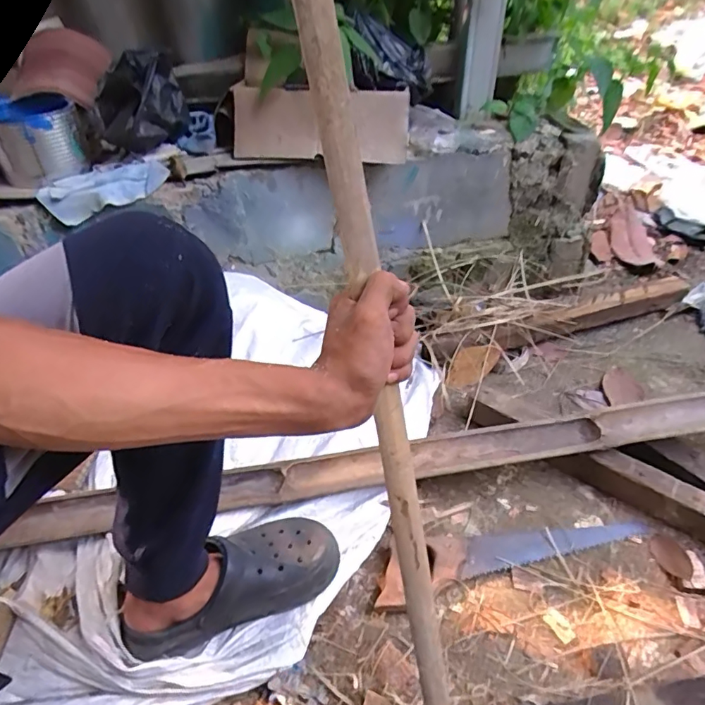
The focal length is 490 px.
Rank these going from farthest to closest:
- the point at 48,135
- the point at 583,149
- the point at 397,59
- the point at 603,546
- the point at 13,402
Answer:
the point at 583,149, the point at 397,59, the point at 48,135, the point at 603,546, the point at 13,402

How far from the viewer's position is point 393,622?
2.163 feet

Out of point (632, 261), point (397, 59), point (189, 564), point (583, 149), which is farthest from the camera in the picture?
point (632, 261)

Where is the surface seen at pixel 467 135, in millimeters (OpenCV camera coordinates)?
(248, -466, 1061)

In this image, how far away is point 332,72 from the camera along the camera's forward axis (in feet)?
1.076

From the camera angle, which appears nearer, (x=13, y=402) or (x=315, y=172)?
(x=13, y=402)

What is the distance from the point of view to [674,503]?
2.409 ft

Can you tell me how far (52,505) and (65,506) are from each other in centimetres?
1.9

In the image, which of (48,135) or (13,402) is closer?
(13,402)

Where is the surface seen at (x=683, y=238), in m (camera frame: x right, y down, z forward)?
(0.953, -0.328, 1.421)

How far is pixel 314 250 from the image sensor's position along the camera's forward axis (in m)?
1.052

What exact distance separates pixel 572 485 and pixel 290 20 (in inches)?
38.15

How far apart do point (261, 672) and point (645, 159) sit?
1.908 m

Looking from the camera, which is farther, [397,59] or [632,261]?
[632,261]

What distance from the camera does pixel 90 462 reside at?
806 millimetres

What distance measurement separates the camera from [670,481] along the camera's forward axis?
0.755 metres

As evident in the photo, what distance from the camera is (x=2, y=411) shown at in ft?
1.005

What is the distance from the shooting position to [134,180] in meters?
0.905

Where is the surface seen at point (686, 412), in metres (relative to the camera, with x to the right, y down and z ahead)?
(0.546, 0.099, 0.808)

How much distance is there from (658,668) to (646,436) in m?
0.318

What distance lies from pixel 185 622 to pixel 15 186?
31.71 inches

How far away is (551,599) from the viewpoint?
67.7 cm

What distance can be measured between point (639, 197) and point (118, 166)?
147.5 cm
